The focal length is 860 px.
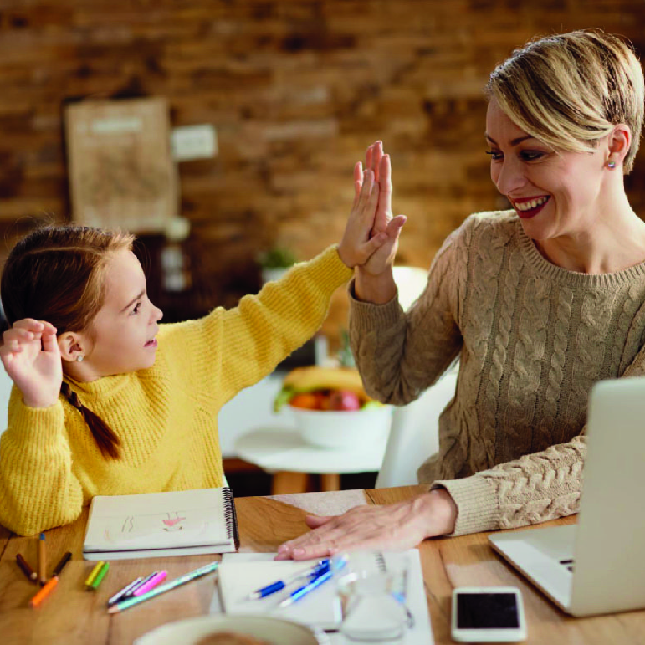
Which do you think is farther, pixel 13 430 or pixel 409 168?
pixel 409 168

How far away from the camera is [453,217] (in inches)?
184

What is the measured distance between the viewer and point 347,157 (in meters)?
4.61

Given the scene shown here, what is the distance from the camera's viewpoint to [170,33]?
14.8ft

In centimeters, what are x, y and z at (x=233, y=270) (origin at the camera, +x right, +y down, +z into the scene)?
(-48, -28, 467)

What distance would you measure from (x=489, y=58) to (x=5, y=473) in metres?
3.97

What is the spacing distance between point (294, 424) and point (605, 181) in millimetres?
2468

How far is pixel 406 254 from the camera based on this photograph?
4.67 metres

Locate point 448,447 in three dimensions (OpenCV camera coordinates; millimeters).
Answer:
(239, 236, 1631)

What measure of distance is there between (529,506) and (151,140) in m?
3.80

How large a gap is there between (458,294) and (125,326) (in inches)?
25.0

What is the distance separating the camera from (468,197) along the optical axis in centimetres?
466

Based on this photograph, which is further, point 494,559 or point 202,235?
point 202,235

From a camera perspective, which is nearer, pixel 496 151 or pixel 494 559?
pixel 494 559

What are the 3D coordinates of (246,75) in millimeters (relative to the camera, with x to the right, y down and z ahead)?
(-402, -1304, 4537)

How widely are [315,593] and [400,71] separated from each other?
3.99 meters

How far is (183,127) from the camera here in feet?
15.0

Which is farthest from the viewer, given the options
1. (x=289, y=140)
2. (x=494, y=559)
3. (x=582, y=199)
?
(x=289, y=140)

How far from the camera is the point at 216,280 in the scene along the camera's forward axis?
15.3 feet

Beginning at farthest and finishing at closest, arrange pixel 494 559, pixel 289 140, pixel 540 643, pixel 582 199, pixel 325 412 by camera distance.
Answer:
pixel 289 140 → pixel 325 412 → pixel 582 199 → pixel 494 559 → pixel 540 643

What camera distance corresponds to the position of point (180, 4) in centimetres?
448

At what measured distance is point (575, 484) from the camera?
3.93 ft

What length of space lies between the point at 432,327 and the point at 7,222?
142 inches
